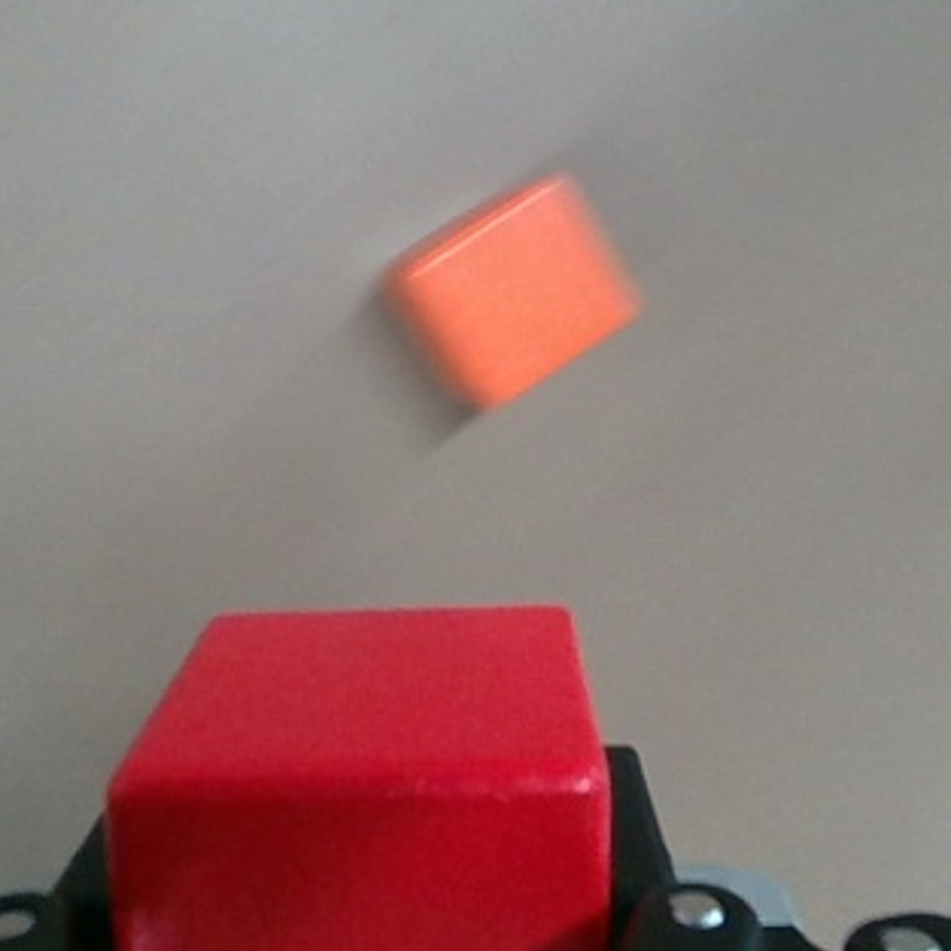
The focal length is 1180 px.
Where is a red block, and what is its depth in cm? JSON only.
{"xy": [363, 797], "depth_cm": 11.2}
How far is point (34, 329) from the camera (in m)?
0.353
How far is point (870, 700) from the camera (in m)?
0.437
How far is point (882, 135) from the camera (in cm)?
42.1
